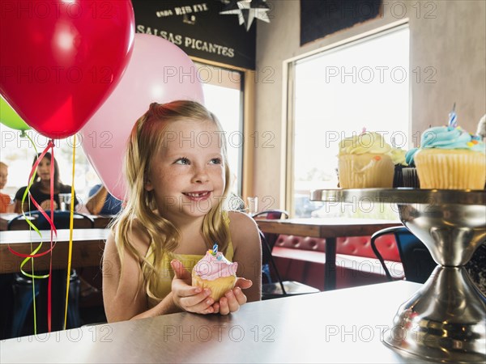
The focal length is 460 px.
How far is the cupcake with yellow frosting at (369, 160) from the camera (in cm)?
78.9
